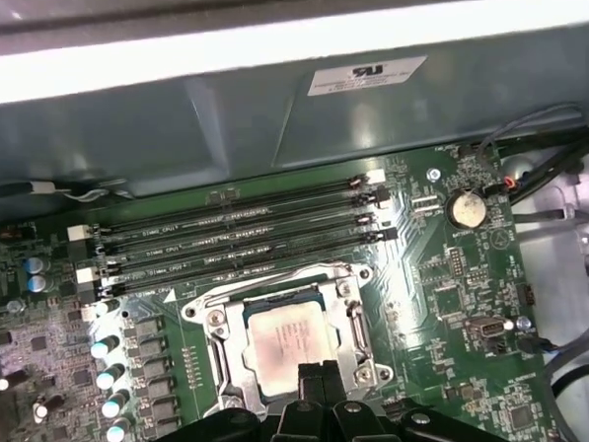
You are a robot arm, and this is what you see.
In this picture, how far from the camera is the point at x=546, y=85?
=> 15.3 cm
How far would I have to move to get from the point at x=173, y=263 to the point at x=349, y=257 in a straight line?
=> 9.3 cm
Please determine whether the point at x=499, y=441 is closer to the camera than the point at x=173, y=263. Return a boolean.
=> True
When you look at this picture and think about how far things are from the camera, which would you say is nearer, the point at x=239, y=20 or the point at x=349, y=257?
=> The point at x=239, y=20
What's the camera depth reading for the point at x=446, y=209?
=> 22.3 cm
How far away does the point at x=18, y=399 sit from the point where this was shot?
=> 18.8 cm
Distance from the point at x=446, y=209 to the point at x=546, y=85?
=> 8.5 cm
